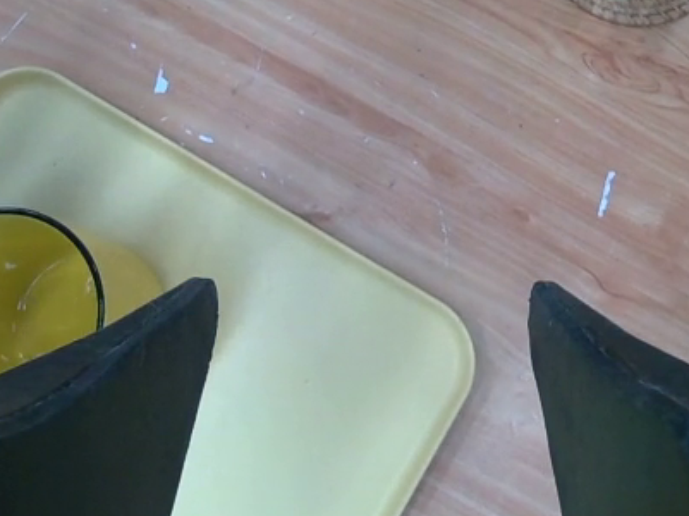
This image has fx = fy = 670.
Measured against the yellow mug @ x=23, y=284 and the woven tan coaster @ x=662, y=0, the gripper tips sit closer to the yellow mug.
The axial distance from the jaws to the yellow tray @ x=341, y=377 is 7 cm.
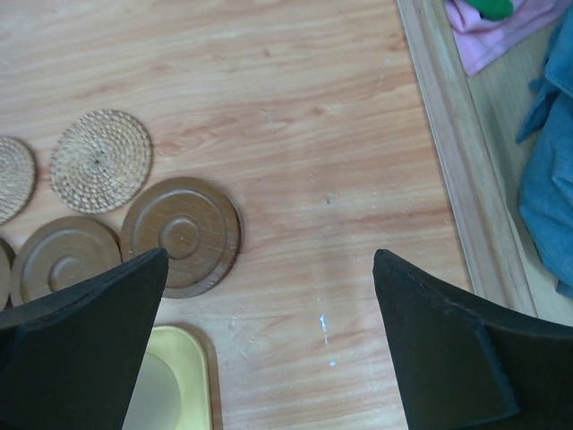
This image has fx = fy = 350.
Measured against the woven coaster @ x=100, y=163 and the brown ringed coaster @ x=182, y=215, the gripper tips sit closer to the brown ringed coaster.
